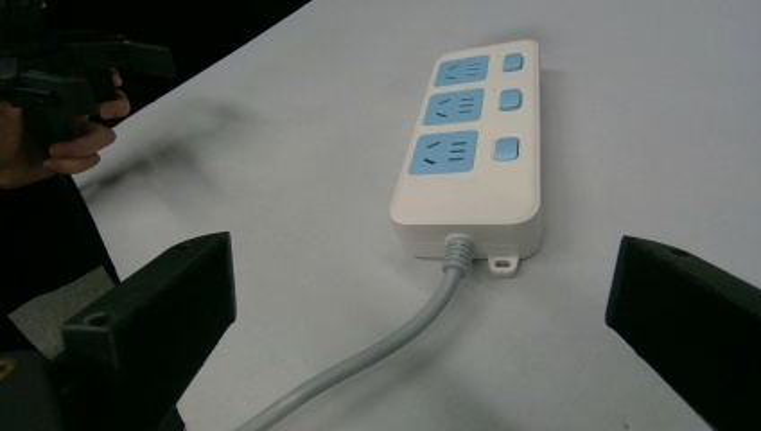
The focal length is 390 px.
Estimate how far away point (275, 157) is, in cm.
32.7
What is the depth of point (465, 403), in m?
0.152
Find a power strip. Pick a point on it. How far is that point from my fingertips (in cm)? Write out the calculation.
Where the fingertips would meet: at (410, 238), depth ≈ 11.2 cm
Power strip: at (465, 194), depth ≈ 18.6 cm
Ahead = object depth − fingertip depth = 18.6 − 11.2 = 7.4 cm
Right of the fingertips ≈ 3.2 cm
Down from the fingertips ≈ -1.6 cm
Total distance = √(ahead² + right² + down²) = √(7.4² + 3.2² + (-1.6)²) = 8.2 cm
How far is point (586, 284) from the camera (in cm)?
16.8
